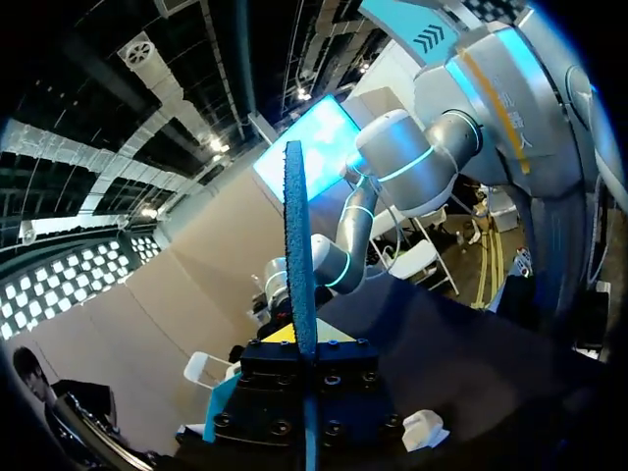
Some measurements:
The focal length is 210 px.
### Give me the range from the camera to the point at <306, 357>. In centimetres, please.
Its depth is about 8.1 centimetres.

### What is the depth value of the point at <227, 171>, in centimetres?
692.6 centimetres.

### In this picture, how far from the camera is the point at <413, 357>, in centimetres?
Looks like 46.6 centimetres.

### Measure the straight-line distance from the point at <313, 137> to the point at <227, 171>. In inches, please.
252.7 inches or so.

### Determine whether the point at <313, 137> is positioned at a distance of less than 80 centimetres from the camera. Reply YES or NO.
NO

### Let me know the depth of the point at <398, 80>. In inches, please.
It's about 78.9 inches away.

